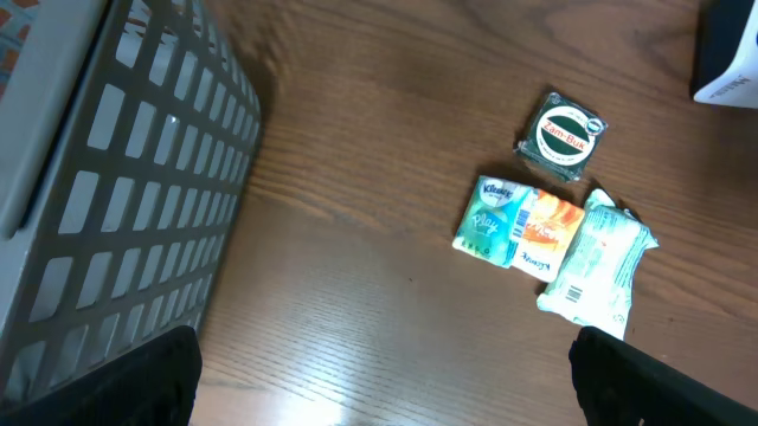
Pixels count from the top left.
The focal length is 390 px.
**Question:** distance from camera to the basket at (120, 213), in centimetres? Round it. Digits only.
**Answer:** 19

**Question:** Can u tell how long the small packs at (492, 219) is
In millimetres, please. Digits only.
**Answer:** 74

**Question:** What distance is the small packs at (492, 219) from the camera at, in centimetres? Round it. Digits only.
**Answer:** 34

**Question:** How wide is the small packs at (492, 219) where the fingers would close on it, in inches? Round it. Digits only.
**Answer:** 2

